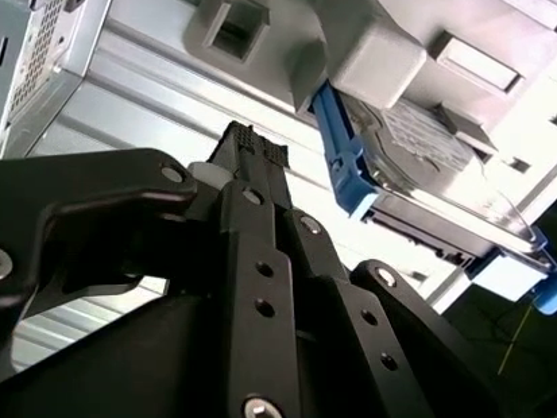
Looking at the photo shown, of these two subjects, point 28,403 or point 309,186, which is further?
point 309,186

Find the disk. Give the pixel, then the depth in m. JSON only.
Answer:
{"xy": [421, 165], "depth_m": 0.263}

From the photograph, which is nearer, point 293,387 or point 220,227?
point 293,387

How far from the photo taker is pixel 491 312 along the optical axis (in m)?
1.592

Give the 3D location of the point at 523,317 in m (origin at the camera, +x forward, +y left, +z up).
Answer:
(1.595, -0.687, -0.306)

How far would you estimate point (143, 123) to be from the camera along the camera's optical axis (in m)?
0.372

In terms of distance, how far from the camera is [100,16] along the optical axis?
1.050ft

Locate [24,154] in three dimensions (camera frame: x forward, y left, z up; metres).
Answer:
(0.252, 0.126, 0.027)

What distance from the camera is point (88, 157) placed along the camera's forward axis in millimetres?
101

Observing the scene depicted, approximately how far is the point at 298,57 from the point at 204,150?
0.096 metres

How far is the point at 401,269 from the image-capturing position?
0.457 metres

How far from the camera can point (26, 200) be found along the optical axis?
8.1 centimetres

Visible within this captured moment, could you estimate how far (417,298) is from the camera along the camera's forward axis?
0.394 ft

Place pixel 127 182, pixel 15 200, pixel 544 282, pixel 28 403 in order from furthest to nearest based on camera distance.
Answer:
pixel 544 282 > pixel 127 182 > pixel 15 200 > pixel 28 403

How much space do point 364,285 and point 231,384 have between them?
0.059 m

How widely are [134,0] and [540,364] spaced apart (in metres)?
1.760

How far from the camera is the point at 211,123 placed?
1.232 ft

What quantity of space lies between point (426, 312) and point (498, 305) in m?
1.590
